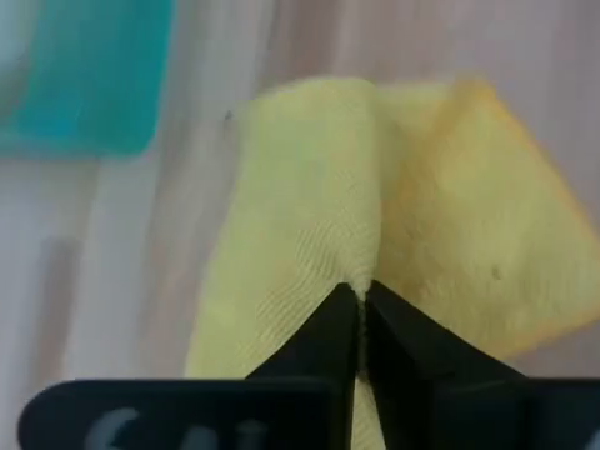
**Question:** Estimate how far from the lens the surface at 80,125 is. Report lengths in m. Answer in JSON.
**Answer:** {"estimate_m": 0.180}

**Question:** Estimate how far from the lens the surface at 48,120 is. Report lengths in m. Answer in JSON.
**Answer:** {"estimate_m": 0.173}

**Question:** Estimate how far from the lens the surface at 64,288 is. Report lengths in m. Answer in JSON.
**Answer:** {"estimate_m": 0.226}

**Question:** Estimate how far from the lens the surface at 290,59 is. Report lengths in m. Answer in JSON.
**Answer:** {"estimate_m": 0.177}

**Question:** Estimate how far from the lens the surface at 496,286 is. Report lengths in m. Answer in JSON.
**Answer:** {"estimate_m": 0.122}

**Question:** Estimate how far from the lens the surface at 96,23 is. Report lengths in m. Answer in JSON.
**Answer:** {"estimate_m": 0.178}

